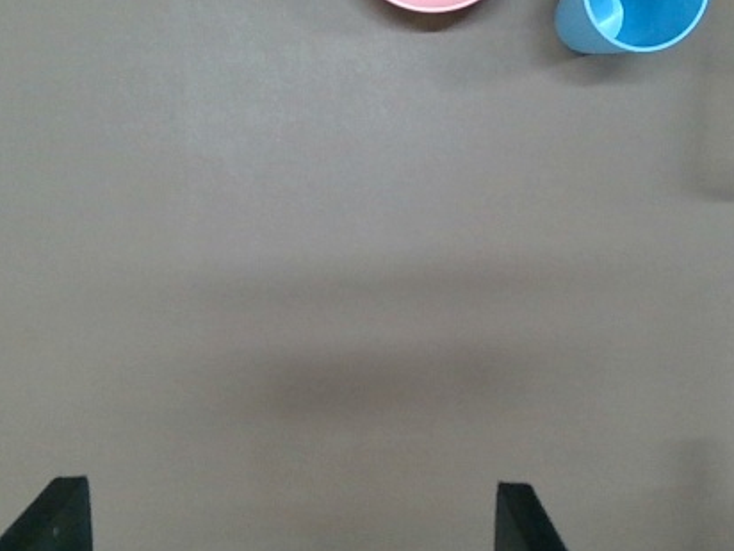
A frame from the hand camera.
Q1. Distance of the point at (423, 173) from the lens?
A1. 56.4 cm.

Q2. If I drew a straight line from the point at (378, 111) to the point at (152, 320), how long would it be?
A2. 25.6 cm.

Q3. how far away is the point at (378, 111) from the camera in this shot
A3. 55.4 cm.

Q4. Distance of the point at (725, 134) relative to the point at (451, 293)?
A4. 26.0 cm.

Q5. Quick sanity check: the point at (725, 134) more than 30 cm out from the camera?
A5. Yep.

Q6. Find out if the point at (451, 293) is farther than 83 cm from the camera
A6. Nope.

